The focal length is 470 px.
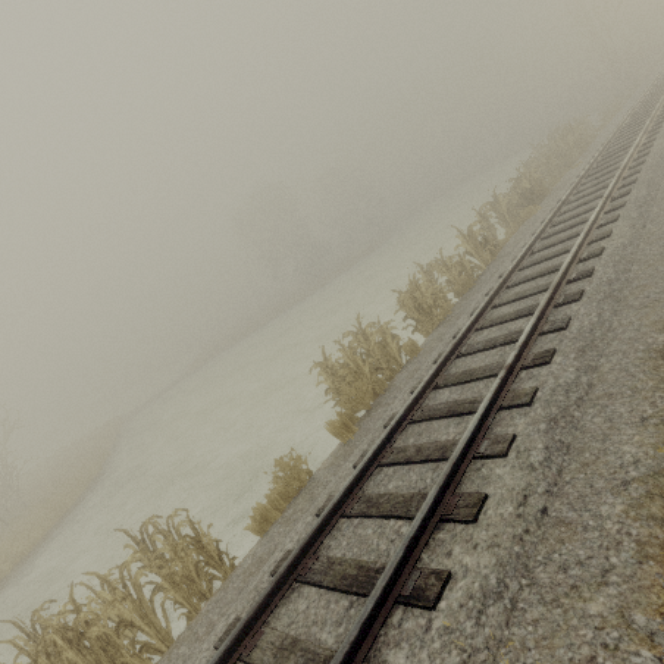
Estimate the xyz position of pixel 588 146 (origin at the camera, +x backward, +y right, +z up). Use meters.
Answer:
(-25.49, 13.27, 9.63)

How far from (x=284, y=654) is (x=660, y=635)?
310 centimetres

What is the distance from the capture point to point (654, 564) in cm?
360

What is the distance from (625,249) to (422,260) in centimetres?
1878

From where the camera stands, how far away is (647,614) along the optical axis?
3.31 m

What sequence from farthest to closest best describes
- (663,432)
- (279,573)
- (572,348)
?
(572,348) > (279,573) > (663,432)

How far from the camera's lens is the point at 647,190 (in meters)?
11.8

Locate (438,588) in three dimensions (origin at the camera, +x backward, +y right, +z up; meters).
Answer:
(-4.13, 0.93, -2.27)

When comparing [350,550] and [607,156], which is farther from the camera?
[607,156]

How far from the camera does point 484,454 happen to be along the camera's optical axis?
555cm

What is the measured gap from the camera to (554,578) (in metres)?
3.87

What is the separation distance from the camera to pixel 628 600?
3.43 meters

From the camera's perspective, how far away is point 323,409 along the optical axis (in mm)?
13614

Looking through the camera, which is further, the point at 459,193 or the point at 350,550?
the point at 459,193

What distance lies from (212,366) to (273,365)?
16.9 m

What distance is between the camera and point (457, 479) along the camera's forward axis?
5.35 metres

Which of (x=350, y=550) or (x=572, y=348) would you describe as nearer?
(x=350, y=550)

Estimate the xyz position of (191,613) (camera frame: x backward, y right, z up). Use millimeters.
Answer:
(-7161, -2219, -4432)

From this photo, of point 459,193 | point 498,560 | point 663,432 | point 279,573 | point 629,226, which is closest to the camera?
point 498,560
